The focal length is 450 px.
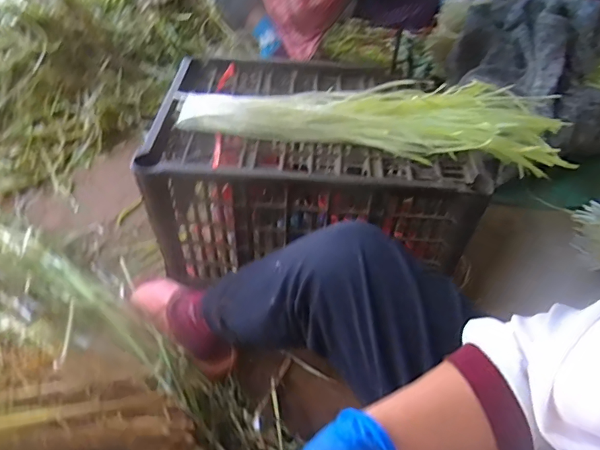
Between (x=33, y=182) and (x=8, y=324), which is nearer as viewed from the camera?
(x=8, y=324)

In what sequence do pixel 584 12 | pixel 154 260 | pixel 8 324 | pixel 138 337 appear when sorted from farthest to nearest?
pixel 584 12 > pixel 154 260 > pixel 138 337 > pixel 8 324

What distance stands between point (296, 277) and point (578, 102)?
0.980 m

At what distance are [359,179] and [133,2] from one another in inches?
45.81

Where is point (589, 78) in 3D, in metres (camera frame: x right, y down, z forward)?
(0.685, -0.345, 1.082)

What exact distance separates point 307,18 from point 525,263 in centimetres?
69.2

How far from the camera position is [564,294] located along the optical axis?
869mm

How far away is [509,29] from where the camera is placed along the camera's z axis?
4.083ft

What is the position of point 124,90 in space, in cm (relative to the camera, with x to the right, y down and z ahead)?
(-46.8, -35.9, 118.2)

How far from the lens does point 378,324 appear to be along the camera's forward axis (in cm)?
44.4

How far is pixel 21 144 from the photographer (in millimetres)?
1023

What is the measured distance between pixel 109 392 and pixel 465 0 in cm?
151.0

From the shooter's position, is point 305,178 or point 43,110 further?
point 43,110

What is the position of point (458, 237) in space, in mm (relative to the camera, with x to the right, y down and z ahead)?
(238, 19, 686)

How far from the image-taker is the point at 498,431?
344mm

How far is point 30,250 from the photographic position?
0.757m

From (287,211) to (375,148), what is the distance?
16.5cm

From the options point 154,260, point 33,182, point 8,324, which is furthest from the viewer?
point 33,182

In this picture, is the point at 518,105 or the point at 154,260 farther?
the point at 154,260

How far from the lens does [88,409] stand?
1.536 ft

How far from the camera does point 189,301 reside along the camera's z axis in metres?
0.682

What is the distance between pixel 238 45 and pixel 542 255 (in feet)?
3.483

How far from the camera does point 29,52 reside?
1037 millimetres
